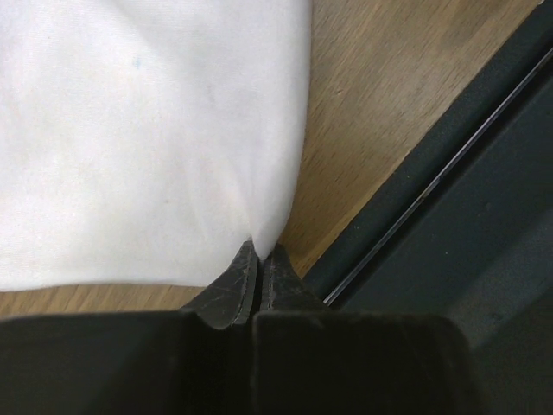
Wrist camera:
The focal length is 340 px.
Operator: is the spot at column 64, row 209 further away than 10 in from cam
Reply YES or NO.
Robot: NO
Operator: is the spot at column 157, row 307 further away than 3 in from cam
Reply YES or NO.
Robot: YES
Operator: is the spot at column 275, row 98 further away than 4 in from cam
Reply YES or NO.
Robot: YES
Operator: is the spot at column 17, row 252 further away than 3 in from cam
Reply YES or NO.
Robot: YES
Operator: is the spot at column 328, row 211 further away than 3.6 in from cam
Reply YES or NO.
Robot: YES
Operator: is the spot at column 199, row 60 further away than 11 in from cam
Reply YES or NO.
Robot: NO
